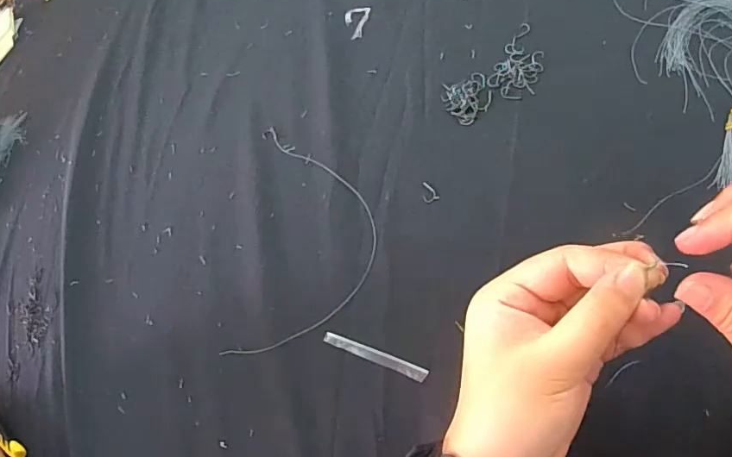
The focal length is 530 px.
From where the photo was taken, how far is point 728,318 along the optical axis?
0.548ft

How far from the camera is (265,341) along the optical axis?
1.183ft

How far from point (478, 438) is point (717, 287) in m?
0.12

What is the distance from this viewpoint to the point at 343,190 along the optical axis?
38.4 centimetres

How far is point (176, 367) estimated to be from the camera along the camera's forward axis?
0.38 m

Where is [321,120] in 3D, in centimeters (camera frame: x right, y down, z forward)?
(-3.7, -8.6, 41.6)

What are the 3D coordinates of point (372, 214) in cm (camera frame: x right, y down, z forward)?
(0.4, -1.0, 36.9)

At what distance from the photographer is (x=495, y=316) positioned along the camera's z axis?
0.23 meters

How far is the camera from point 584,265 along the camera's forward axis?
21.5 cm

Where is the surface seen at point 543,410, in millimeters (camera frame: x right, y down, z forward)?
(71, 75, 198)

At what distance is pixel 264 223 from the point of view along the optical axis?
1.307ft

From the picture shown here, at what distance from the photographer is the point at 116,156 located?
0.49 metres

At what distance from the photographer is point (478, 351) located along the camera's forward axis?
0.23 m
